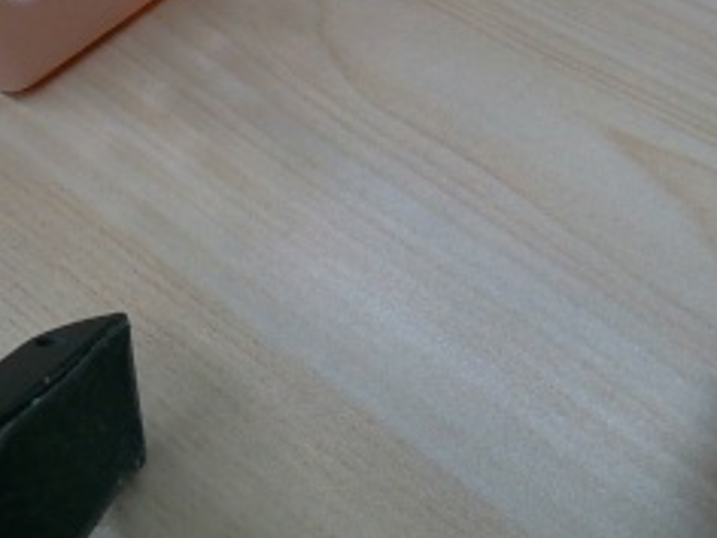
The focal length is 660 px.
Q1. Tell me the distance from the camera to the basket at (47,10). [inches] Use a full sentence.
A1. The camera sees the basket at (47,10) at a depth of 6.4 in.

Q2. Which is closer: the point at (630,351), the point at (417,44)? Use a full sentence.
A2. Of the point at (630,351) and the point at (417,44), the lower depth value goes to the point at (630,351).

Q3. What is the distance between the point at (542,235) and the basket at (47,10), measured point to point in inches? Use a full sentence.
A3. The distance of the point at (542,235) from the basket at (47,10) is about 5.0 in.

Q4. the point at (612,436) vs the point at (542,235), which is further away
Use a full sentence.
A4. Depth comparison of the point at (612,436) and the point at (542,235): the farther is the point at (542,235).

Q5. Find the depth of the point at (539,269). [inches] Use a full sentence.
A5. The image puts the point at (539,269) at a depth of 5.3 in.

Q6. Which would the camera see as farther away: the point at (378,460) or the point at (135,284)? Use a full sentence.
A6. Between the point at (378,460) and the point at (135,284), the greater distance from the camera belongs to the point at (135,284).

